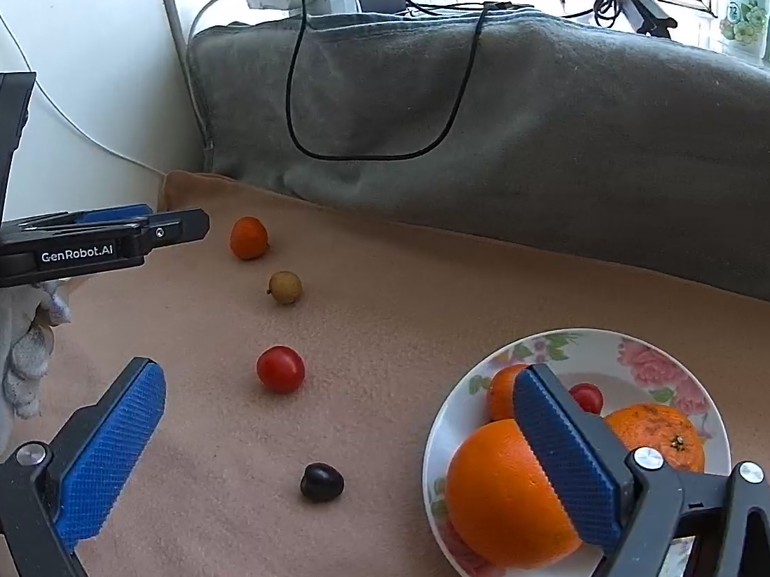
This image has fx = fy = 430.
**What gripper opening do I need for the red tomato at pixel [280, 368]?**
Around 3 cm.

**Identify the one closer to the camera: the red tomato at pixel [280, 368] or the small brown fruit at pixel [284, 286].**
The red tomato.

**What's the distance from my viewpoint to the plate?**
Around 22 cm.

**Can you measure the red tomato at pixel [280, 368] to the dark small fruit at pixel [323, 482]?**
Around 9 cm.

